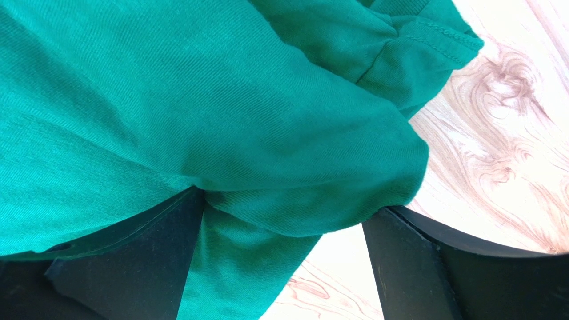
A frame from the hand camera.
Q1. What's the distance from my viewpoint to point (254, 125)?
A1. ~11.3 centimeters

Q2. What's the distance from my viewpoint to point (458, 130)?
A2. ~16.9 centimeters

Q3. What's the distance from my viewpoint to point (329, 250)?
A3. ~19.2 centimeters

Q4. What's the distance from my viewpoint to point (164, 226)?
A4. ~10.4 centimeters

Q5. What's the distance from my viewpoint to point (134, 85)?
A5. ~10.6 centimeters

